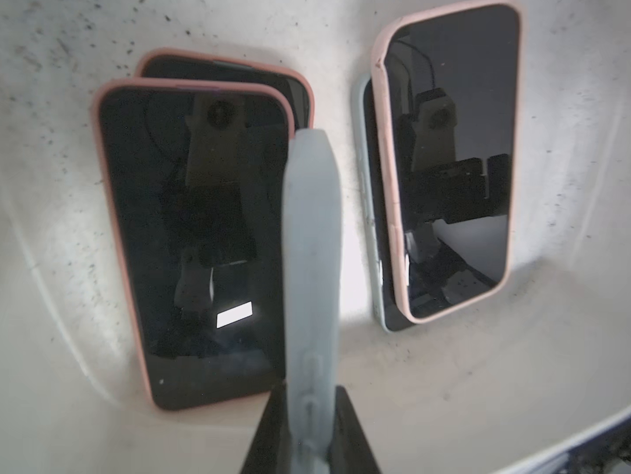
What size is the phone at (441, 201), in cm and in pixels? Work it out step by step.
Actual size ≈ 15.1 cm
Opposite edges: (439, 316), (447, 6)
Size in pixels = √((447 - 439)² + (316 - 6)²) = 310 px
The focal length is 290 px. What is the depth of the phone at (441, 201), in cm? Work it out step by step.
Distance = focal length × actual size / size in pixels = 290 × 15.1 / 310 = 14.1 cm
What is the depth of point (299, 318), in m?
0.06
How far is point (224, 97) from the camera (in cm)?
11.5
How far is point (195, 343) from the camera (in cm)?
14.3
